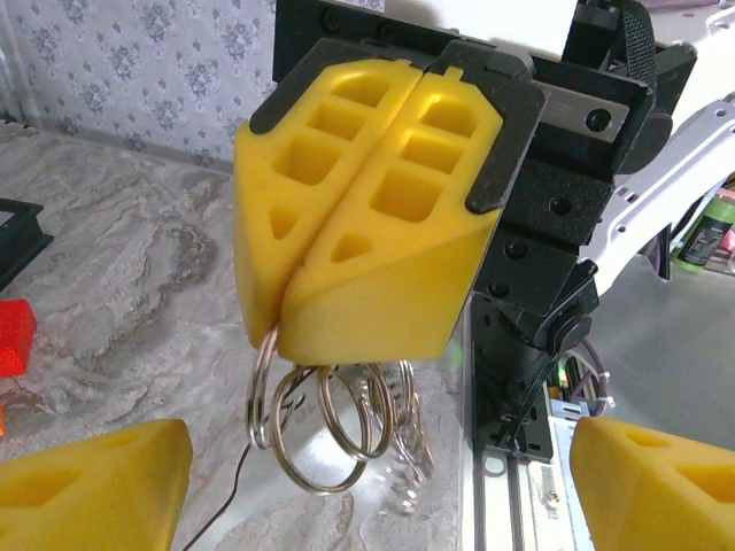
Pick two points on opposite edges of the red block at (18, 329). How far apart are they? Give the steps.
True size ≈ 6.4 cm
Edge pixels: (18, 300), (18, 374)
Apparent size = 374 − 300 = 74 px
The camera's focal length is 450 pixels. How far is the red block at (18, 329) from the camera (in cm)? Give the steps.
Distance from the camera = focal length × true size ÷ apparent size = 450 × 6.4 ÷ 74 = 38.9 cm
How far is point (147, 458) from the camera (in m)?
0.08
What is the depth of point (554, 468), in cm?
38.6
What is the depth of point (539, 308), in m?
0.14
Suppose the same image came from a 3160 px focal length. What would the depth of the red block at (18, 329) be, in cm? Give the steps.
Distance from the camera = focal length × true size ÷ apparent size = 3160 × 6.4 ÷ 74 = 273.3 cm
